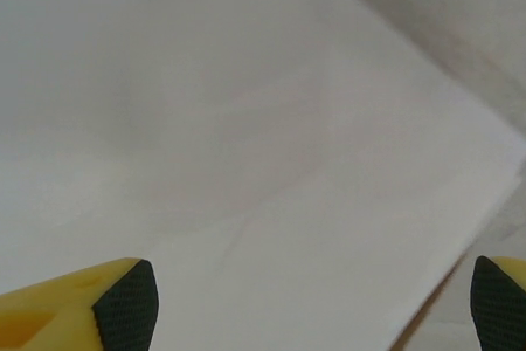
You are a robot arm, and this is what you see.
gripper lateral delta to the white paper sheet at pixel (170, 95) - 36 mm to the left
end effector to the white paper sheet axial - 38 mm
